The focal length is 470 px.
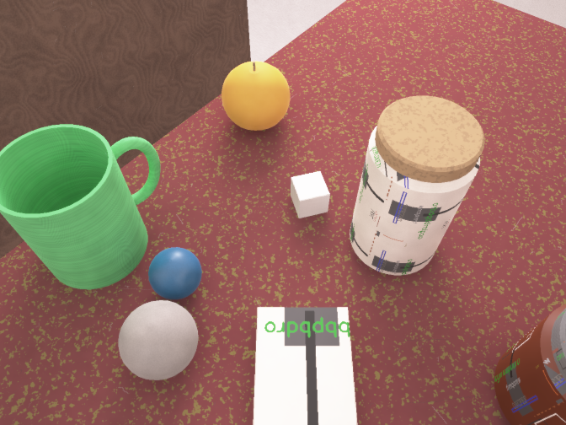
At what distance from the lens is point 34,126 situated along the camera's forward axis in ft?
2.478

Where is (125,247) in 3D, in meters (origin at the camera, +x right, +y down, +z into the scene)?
(-0.130, 0.029, 0.383)

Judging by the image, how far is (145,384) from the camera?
1.158 feet

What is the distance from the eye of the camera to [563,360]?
0.871 feet

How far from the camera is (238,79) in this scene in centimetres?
46.1

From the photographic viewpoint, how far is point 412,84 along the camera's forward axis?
55.2 centimetres

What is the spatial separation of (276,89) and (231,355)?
25.6 centimetres

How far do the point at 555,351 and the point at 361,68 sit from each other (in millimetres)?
397

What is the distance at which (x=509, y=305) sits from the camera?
1.280 ft

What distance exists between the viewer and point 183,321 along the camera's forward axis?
332mm

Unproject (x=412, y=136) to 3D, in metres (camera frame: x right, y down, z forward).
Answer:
(0.086, -0.051, 0.307)

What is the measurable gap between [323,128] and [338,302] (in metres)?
0.205

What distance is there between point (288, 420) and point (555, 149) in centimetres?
39.5

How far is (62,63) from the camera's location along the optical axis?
737mm

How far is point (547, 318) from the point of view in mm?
296

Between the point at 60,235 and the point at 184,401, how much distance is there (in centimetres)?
15.1

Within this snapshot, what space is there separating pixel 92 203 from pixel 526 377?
0.313 metres

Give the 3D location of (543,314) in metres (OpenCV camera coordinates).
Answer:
(0.217, 0.085, 0.385)
